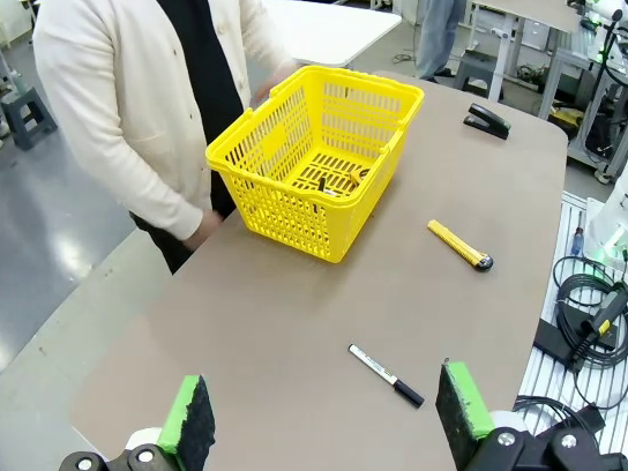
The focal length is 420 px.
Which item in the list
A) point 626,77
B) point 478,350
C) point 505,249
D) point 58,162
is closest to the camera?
point 478,350

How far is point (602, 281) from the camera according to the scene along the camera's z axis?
0.824 metres

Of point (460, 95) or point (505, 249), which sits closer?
point (505, 249)

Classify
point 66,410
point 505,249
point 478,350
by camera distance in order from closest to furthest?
point 478,350 → point 505,249 → point 66,410

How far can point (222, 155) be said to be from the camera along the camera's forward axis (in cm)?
64.6

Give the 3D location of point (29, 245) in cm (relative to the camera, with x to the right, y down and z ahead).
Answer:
(-162.7, 4.2, 200.6)

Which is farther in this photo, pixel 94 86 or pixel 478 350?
pixel 478 350

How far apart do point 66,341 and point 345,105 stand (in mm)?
1585

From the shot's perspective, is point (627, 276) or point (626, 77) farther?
point (626, 77)

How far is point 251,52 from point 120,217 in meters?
1.573

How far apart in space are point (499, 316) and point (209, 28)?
27.40 inches

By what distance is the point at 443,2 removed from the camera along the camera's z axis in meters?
2.379

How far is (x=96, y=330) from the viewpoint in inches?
64.37

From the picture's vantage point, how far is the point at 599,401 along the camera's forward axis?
2.120 feet

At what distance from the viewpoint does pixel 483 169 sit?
875mm

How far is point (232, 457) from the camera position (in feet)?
1.656

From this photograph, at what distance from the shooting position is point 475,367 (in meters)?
0.578

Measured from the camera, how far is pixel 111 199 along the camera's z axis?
2.217 meters

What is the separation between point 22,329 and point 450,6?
3.139 m

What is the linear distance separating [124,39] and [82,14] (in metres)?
0.081

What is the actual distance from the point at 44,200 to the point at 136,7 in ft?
7.335

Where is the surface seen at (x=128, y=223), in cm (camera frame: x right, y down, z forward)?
(-98.8, -7.0, 208.4)

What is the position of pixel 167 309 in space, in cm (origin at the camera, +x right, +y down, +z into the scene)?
(-24.4, 12.3, 66.2)
